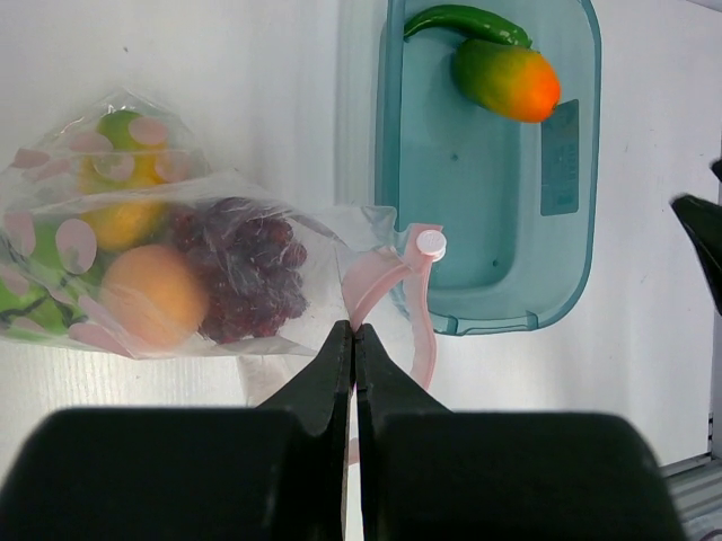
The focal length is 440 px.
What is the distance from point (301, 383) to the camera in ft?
0.300

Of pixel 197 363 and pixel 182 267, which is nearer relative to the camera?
pixel 182 267

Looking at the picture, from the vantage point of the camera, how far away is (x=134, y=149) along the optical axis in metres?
0.323

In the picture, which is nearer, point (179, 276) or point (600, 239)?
point (179, 276)

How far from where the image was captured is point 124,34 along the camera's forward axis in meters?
0.362

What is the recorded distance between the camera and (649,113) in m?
0.619

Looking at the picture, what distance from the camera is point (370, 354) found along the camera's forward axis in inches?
4.39

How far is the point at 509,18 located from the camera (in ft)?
1.647

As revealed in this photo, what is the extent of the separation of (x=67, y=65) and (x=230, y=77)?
0.417 ft

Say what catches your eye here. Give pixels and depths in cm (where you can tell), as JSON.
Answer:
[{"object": "mango", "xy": [120, 169], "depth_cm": 31.7}, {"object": "small pink-white slider", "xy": [429, 242], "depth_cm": 22.6}, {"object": "pink zipper strip", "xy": [388, 271]}, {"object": "green fruit", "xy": [21, 264], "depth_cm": 29.0}, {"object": "peach-pink fruit", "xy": [152, 295], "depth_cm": 28.7}]

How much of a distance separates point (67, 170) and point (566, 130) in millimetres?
480

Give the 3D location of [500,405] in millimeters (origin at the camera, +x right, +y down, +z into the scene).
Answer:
(171, 162, 543)

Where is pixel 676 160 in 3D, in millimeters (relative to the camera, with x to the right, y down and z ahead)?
(468, -170, 649)

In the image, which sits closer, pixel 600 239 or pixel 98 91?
pixel 98 91

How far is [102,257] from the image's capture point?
292 mm

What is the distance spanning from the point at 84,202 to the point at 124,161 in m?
0.041

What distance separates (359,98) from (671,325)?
0.586m

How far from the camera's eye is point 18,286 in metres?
0.291
